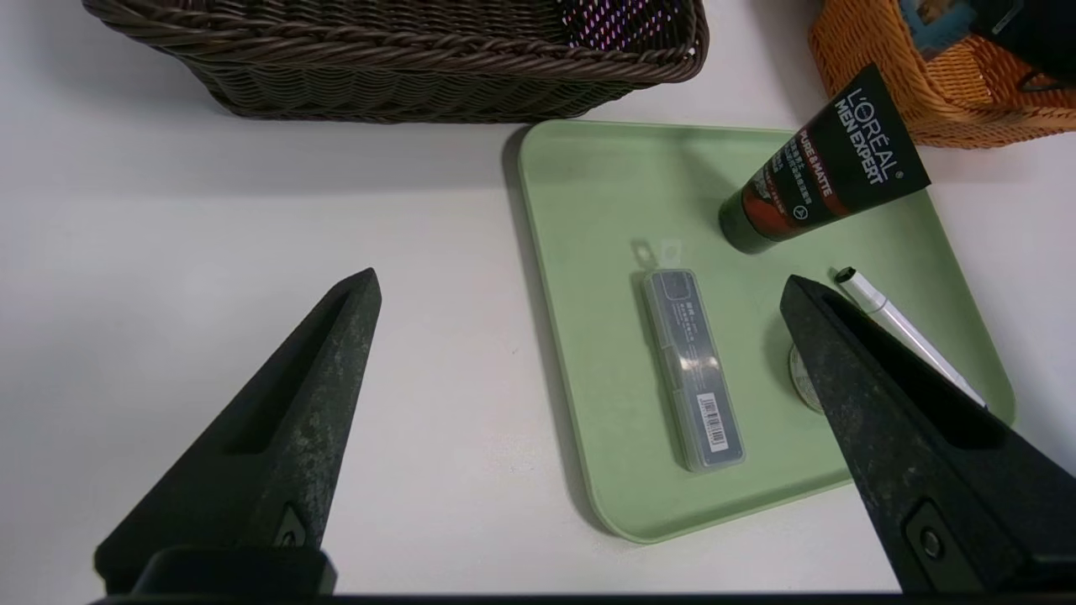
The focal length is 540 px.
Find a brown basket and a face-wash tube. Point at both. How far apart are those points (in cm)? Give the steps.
Brown basket: at (297, 60), depth ≈ 22.6 cm
Face-wash tube: at (846, 166), depth ≈ 31.2 cm
Gap in the image plane ≈ 28.1 cm
Depth gap = 31.2 − 22.6 = 8.6 cm
Distance = √(gap in the image plane² + depth gap²) = √(28.1² + 8.6²) = 29.4 cm
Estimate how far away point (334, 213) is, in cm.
30.5
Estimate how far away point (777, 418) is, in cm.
35.8
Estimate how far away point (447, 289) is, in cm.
31.2
